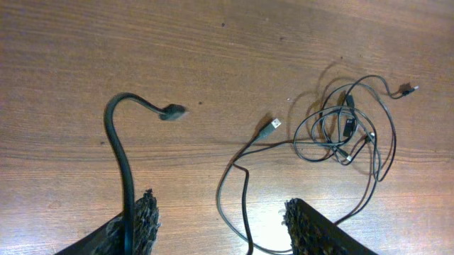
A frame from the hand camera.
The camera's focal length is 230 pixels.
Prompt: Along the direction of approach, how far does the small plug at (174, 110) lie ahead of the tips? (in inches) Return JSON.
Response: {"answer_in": 9.6}

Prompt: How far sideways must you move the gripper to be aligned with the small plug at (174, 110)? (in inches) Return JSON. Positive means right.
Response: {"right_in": -3.1}

